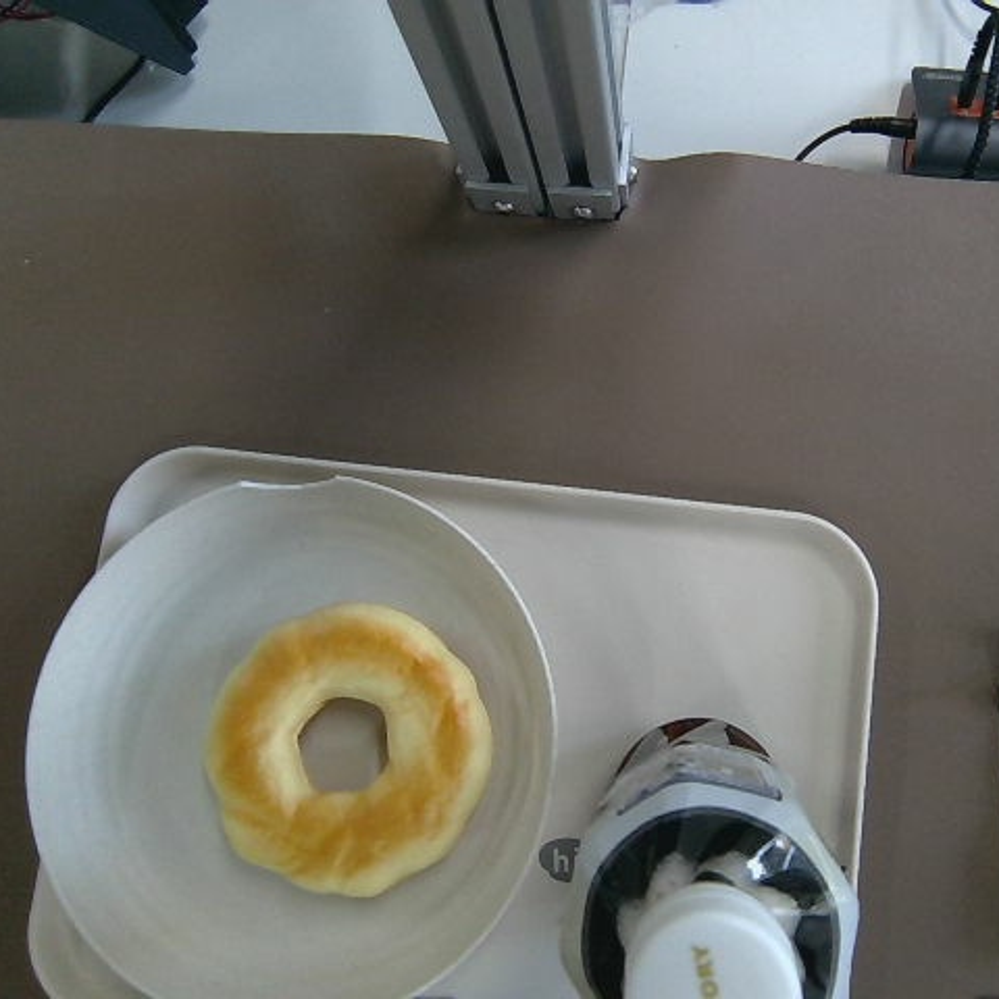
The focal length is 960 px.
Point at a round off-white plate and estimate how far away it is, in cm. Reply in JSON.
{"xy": [192, 925], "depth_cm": 36.3}
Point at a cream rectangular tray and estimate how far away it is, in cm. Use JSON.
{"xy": [677, 608], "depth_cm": 38.0}
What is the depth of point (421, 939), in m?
0.353
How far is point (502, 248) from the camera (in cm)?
40.9
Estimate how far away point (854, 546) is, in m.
0.376
